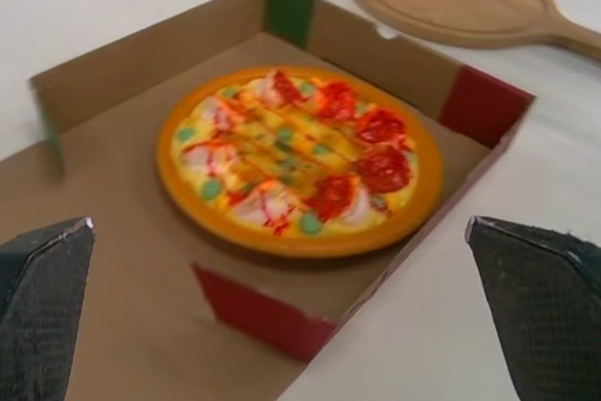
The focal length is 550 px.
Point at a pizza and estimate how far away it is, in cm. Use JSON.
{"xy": [290, 155], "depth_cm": 32.0}
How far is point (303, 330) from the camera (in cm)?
22.3
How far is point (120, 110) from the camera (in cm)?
36.4
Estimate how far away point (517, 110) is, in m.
0.333
